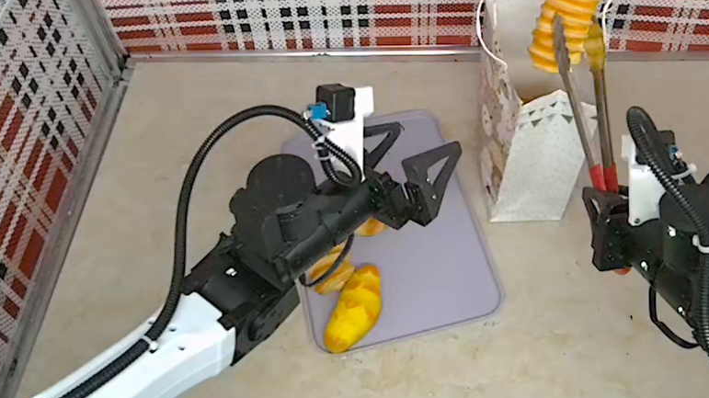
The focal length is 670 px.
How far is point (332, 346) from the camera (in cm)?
87.4
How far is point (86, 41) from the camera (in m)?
1.184
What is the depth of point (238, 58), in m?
1.285
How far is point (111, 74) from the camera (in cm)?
125.5
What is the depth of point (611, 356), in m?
0.885
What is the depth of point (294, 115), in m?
0.629
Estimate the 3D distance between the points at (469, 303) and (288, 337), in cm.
24.9
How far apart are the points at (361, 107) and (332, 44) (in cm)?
67.9
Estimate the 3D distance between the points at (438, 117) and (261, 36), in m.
0.382
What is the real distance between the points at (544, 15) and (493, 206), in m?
0.310
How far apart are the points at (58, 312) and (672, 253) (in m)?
0.814
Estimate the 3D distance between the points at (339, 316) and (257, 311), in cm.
35.6
